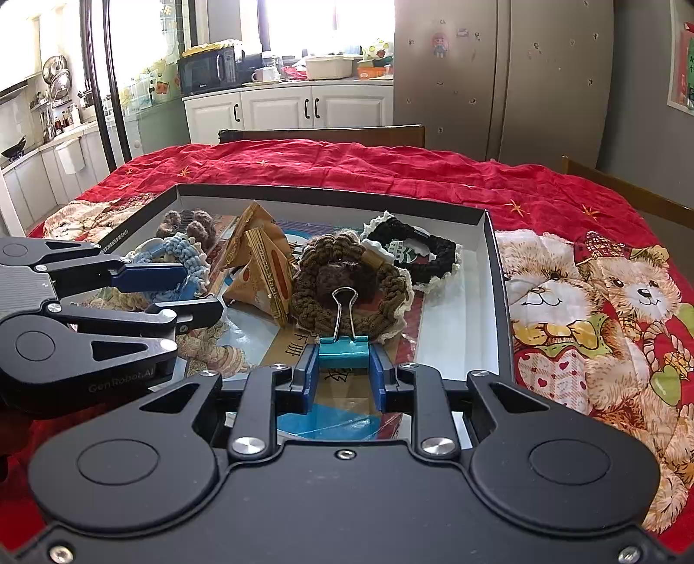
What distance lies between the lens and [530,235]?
10.50 inches

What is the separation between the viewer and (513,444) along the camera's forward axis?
0.051 meters

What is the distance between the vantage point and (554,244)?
0.259 m

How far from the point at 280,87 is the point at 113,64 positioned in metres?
1.017

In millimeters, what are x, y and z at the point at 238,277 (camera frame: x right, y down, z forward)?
(-66, 3, 195)

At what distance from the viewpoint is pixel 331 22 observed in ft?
5.266

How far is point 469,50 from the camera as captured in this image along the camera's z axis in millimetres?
927

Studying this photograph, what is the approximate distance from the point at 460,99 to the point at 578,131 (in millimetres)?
521

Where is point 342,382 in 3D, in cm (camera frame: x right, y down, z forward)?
(-0.1, 5.7, 16.2)

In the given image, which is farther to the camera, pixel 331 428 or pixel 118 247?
pixel 118 247

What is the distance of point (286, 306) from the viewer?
192 millimetres

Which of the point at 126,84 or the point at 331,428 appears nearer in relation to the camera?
the point at 331,428

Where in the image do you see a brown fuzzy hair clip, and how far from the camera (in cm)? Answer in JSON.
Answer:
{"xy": [191, 221], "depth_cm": 25.0}

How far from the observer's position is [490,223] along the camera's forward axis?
226 millimetres

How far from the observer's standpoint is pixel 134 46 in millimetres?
1286

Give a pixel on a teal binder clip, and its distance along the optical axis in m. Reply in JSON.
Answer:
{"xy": [344, 352], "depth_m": 0.148}

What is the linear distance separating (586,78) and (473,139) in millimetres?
588

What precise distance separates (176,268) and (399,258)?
0.149 metres

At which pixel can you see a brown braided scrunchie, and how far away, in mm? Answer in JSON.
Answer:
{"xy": [347, 278], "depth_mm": 195}

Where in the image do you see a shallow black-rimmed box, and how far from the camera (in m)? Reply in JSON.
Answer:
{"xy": [498, 278], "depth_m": 0.181}

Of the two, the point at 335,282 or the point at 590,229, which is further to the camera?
the point at 590,229
